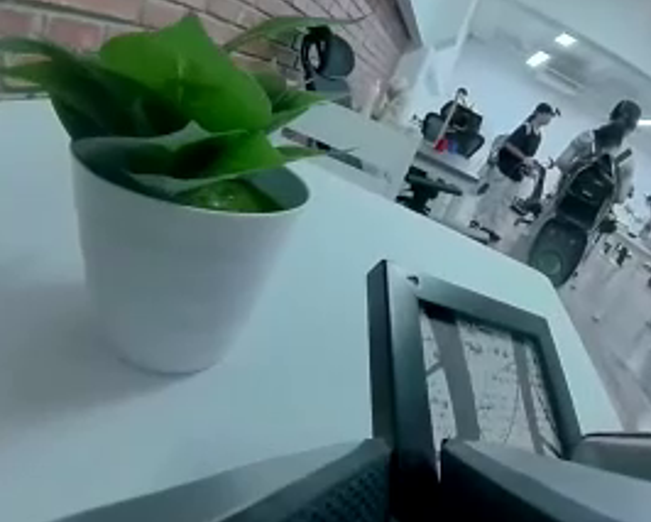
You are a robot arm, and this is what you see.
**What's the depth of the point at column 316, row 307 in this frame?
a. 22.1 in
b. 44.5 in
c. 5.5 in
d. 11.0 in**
d

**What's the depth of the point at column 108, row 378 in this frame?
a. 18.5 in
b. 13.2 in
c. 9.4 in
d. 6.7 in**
d

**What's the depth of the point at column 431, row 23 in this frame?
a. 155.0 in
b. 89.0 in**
b

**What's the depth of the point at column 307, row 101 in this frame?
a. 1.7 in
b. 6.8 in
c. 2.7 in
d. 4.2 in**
b

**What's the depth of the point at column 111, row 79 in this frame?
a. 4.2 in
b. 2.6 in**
a

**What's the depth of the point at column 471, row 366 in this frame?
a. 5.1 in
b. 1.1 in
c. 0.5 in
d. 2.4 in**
a

